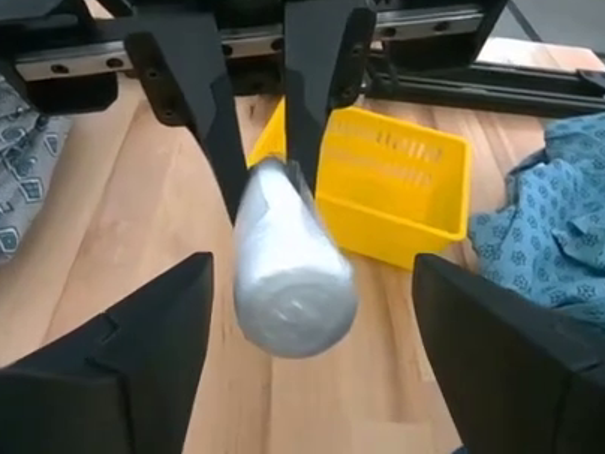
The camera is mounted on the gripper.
Operator: Is the white roll more than 1 cm wide, edge to edge? Format: JSON
Robot: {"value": true}
Operator: Estimate how far from the lens the small yellow basket is. (Unit: cm) Format: JSON
Robot: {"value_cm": 41.2}
